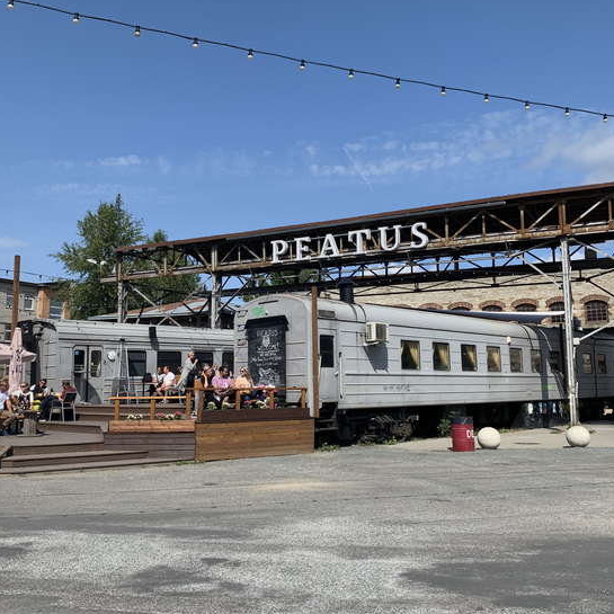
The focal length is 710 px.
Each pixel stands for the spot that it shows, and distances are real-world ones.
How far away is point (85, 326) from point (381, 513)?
47.9 ft

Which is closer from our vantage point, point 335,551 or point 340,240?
point 335,551

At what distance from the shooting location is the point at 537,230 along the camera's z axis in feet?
76.5

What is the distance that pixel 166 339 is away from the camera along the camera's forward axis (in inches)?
884

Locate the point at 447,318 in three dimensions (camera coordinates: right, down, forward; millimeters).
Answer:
(3953, 315, 20015)

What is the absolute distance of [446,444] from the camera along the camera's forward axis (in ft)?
58.3

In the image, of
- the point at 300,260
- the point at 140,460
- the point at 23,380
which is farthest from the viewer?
the point at 300,260

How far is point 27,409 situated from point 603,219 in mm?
21586

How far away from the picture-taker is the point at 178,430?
14.4 meters

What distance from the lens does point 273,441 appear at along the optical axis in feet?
50.4

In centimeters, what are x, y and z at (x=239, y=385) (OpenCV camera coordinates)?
(-152, 177, 1595)

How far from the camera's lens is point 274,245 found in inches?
1091

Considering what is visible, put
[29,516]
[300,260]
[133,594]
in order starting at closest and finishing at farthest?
[133,594] → [29,516] → [300,260]

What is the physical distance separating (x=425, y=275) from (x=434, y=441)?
11.6 m

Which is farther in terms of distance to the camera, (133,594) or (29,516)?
(29,516)

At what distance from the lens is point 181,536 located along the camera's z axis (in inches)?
296

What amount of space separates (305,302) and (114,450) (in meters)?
5.29

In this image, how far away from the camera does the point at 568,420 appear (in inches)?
1010

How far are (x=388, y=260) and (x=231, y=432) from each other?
1369 centimetres

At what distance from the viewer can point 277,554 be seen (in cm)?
670

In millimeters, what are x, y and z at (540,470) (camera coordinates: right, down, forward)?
(4091, 2865, 12570)

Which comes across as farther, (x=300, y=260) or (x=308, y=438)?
(x=300, y=260)

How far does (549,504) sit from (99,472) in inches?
309
